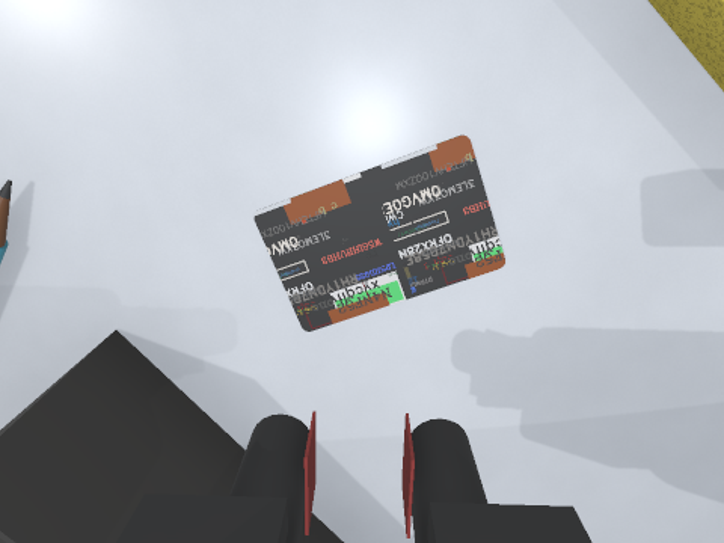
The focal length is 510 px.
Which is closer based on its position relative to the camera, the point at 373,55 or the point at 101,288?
the point at 373,55

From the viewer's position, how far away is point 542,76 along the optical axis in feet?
0.590

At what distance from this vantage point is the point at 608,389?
0.720 feet

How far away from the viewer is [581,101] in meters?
0.182

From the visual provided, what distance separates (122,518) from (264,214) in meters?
0.112

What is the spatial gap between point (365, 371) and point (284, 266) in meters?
0.057

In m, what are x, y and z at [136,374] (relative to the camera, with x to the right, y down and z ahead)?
(-0.090, 0.041, 0.205)

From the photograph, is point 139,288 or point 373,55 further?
point 139,288

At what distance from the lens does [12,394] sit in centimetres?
22.4

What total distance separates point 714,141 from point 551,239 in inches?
2.58

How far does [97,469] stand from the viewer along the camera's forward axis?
0.537ft

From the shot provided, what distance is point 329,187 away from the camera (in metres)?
0.192

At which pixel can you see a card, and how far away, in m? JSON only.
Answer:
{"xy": [383, 234], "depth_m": 0.198}

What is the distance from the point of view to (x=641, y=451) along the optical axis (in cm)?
22.9

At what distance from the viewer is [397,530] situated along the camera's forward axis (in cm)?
24.6

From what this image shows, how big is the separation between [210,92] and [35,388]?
0.492 feet

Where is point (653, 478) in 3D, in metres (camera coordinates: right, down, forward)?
(0.133, 0.094, 0.234)
